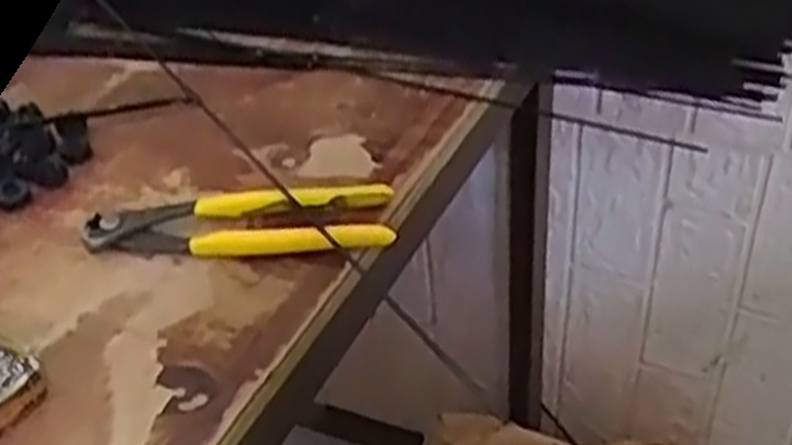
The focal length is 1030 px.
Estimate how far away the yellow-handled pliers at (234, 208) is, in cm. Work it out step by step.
Edges: (81, 236), (390, 186)
True size parallel to the image plane ≈ 16.9 cm
Size in pixels = √((390 − 81)² + (236 − 186)²) = 313 px
Depth = focal length × true size / size in pixels = 1030 × 16.9 / 313 = 55.6 cm
